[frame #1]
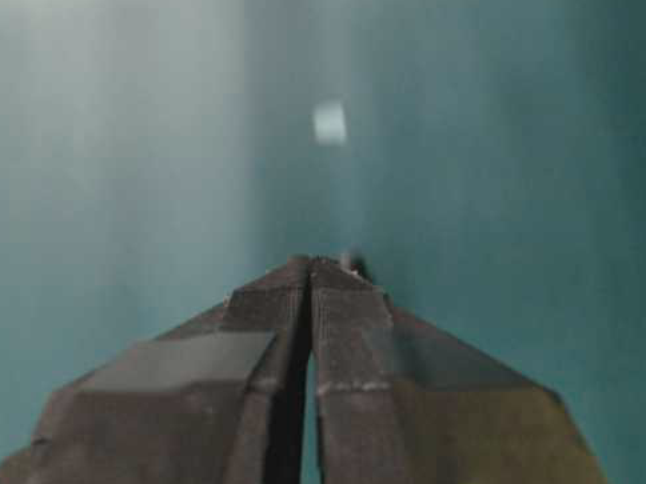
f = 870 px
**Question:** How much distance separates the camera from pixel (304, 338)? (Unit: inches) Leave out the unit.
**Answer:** 5.3

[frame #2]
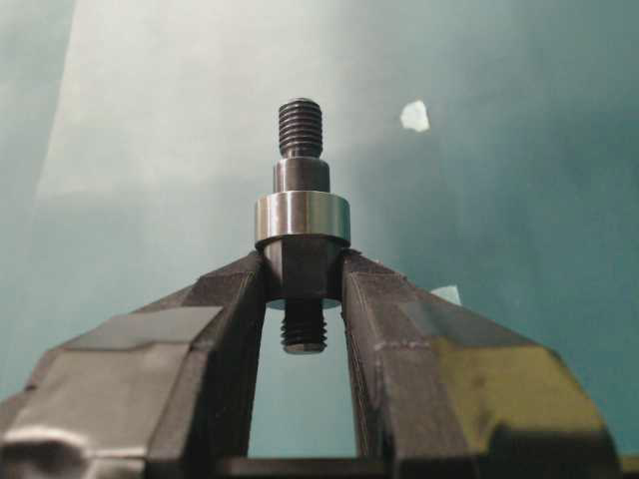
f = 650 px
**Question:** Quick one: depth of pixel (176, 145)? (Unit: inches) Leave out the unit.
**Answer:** 11.9

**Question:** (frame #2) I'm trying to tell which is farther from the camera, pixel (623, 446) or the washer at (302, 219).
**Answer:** pixel (623, 446)

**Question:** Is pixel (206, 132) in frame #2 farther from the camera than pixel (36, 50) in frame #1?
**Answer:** no

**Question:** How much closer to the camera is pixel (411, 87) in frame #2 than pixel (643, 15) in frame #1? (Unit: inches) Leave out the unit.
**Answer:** 2.1

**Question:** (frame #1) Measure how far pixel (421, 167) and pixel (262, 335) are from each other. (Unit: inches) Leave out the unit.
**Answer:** 9.1

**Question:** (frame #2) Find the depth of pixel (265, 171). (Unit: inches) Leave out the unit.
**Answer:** 11.2

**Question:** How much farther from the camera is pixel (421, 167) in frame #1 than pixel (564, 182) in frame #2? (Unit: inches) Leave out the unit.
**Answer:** 3.1

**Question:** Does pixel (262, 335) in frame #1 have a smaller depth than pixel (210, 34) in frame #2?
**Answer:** yes

